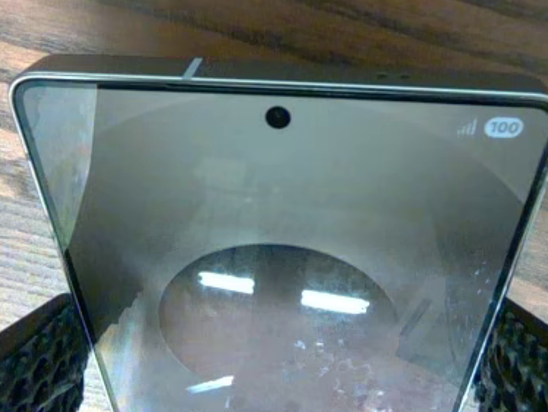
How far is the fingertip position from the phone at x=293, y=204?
Straight-line range from the fingertips to the phone at x=293, y=204: 2.9 centimeters.
